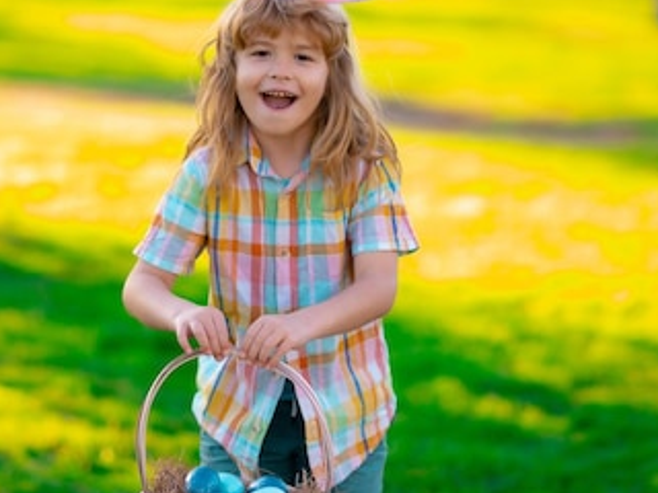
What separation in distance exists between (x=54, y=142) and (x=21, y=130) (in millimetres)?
766

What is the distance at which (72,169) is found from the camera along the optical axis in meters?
11.1

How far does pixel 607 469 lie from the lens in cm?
519

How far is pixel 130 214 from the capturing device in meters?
9.57

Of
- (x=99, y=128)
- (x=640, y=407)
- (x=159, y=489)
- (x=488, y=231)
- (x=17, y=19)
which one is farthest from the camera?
(x=17, y=19)

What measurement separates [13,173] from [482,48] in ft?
40.4

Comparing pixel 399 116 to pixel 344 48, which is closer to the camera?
pixel 344 48

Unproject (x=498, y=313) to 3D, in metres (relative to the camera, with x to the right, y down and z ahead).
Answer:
(0.76, 0.30, 7.40)

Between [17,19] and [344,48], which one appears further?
[17,19]

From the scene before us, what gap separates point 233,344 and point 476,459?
2514 mm

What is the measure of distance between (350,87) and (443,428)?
2741 mm

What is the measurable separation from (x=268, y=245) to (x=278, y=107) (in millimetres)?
260

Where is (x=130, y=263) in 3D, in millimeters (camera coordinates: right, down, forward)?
(-1021, 91, 8281)

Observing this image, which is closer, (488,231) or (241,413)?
(241,413)

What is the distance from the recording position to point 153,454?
16.9 ft

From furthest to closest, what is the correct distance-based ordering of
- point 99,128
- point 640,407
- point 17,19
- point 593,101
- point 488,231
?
point 17,19, point 593,101, point 99,128, point 488,231, point 640,407

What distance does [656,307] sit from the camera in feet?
24.2

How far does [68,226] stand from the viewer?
9.19 metres

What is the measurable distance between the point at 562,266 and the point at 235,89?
5.45 m

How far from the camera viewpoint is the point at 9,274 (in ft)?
26.1

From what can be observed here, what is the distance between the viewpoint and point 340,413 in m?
3.04

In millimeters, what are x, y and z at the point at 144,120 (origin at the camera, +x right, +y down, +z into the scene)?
(-1572, -1080, 13717)

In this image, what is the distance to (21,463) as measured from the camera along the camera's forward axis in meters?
5.03
